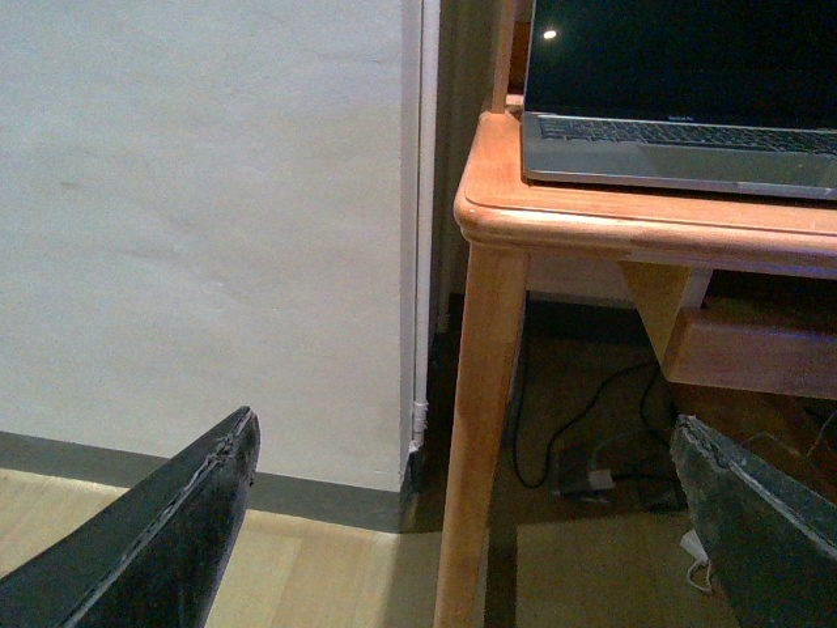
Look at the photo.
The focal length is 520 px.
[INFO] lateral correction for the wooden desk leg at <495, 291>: Right.
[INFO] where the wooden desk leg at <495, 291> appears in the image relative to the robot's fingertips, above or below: Above.
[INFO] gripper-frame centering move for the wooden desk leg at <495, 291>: Right: 4.4 centimeters, then down: 8.8 centimeters.
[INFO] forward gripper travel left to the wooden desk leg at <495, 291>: 23.6 centimeters.
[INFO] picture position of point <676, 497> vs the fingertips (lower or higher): Lower.
